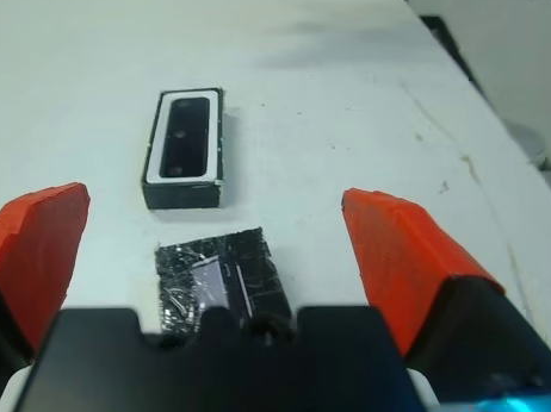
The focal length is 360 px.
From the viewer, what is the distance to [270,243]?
0.666 feet

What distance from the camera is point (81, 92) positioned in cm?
31.5

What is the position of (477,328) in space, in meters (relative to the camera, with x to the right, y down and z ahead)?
(0.037, 0.023, 0.071)

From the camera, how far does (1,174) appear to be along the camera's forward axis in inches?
9.38

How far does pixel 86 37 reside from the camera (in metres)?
0.395

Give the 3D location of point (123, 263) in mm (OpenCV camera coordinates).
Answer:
(-85, 32, 190)

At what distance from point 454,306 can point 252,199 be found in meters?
0.161

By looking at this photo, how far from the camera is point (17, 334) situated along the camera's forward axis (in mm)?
72

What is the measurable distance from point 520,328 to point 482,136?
0.240m

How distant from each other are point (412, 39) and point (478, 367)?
0.375 meters

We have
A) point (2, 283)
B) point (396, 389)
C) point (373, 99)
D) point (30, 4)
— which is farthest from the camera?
point (30, 4)

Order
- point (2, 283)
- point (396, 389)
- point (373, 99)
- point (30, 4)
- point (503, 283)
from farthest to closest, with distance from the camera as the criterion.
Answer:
point (30, 4), point (373, 99), point (503, 283), point (2, 283), point (396, 389)

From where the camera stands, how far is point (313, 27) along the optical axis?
0.402 m

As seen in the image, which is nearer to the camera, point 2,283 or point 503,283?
point 2,283

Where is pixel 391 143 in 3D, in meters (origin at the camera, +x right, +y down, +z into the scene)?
(0.079, -0.043, 0.268)

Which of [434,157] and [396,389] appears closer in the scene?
[396,389]

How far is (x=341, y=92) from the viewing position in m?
0.315

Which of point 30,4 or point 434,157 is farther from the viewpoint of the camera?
point 30,4

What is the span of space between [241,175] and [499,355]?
192 millimetres

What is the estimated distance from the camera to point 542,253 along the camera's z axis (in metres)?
0.205

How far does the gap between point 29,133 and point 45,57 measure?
141 millimetres

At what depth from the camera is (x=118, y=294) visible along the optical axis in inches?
6.96

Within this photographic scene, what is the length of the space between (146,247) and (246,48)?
0.834 feet
